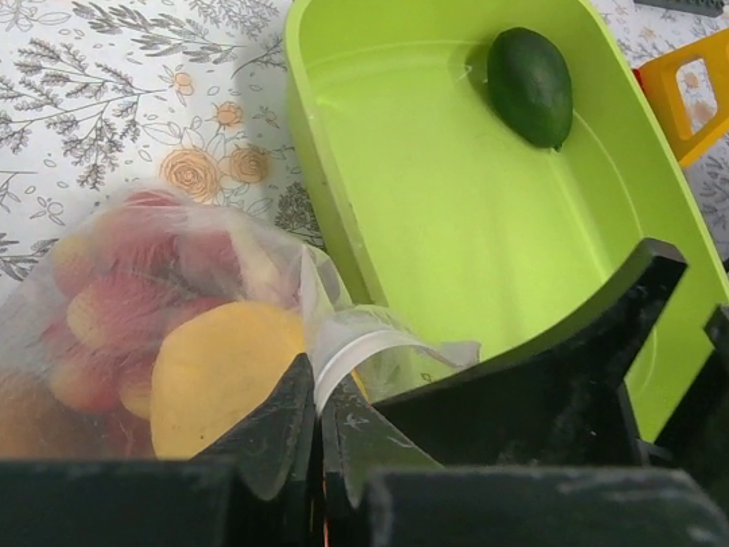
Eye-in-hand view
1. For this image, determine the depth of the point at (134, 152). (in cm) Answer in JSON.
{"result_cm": 36.2}
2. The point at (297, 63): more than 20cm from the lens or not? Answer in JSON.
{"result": true}
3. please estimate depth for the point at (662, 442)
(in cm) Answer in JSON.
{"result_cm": 17.2}
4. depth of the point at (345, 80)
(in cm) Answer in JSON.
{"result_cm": 43.8}
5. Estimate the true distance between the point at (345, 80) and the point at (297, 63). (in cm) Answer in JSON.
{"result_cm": 11.0}
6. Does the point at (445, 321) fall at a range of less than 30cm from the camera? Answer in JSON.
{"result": false}
